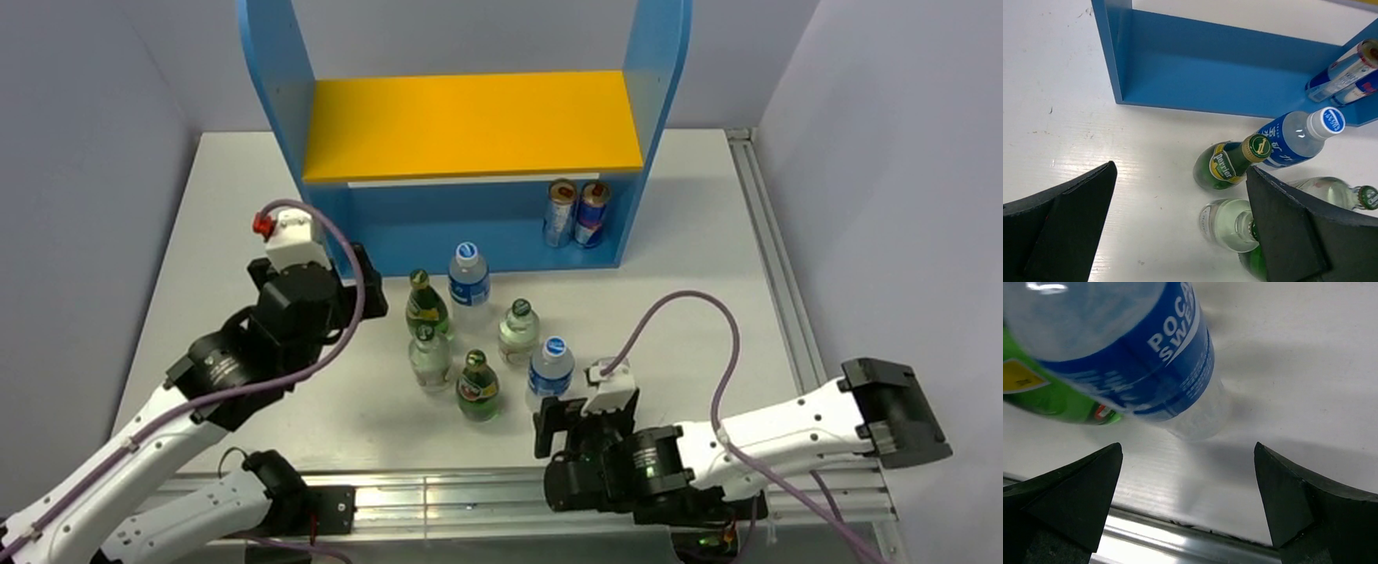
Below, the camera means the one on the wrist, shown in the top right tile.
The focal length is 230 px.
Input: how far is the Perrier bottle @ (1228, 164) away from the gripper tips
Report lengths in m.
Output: 0.13
